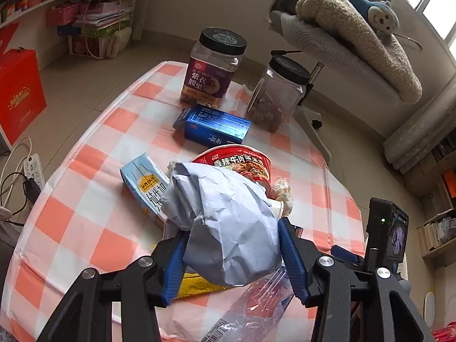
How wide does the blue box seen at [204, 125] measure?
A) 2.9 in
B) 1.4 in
A
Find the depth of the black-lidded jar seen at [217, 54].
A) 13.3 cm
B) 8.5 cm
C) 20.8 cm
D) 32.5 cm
D
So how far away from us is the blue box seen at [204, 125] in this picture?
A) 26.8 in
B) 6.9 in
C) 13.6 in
C
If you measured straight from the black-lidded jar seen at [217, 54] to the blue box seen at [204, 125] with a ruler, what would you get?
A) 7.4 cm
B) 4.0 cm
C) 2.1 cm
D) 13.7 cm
D
